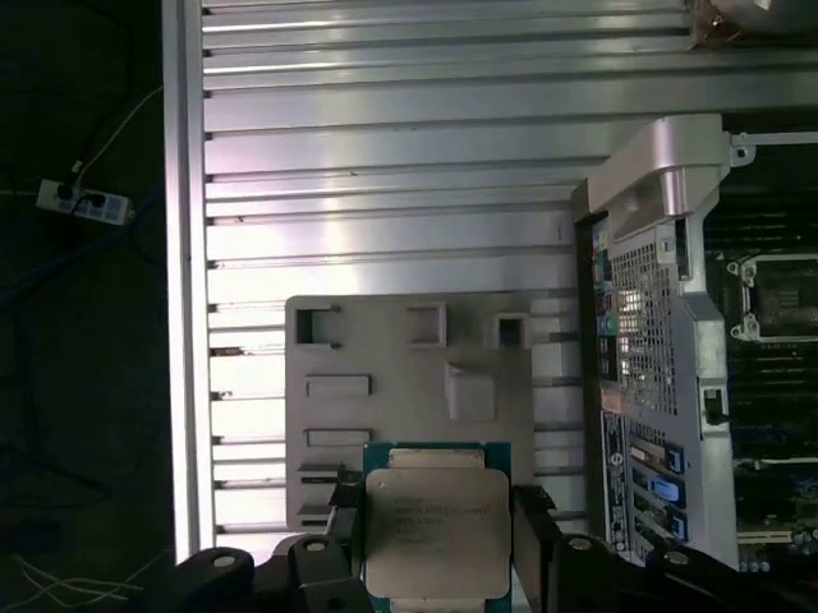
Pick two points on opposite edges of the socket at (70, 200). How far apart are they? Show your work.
Actual size ≈ 24.7 cm
Opposite edges: (38, 193), (130, 213)
Size in pixels = sqrt((130 - 38)^2 + (213 - 193)^2) = 94 px
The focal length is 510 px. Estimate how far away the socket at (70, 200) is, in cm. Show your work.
Distance = focal length * actual size / size in pixels = 510 * 24.7 / 94 = 134.0 cm
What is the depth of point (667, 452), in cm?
31.9
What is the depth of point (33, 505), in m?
1.263
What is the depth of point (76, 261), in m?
1.279
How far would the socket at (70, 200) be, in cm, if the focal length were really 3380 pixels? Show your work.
Distance = focal length * actual size / size in pixels = 3380 * 24.7 / 94 = 888.1 cm
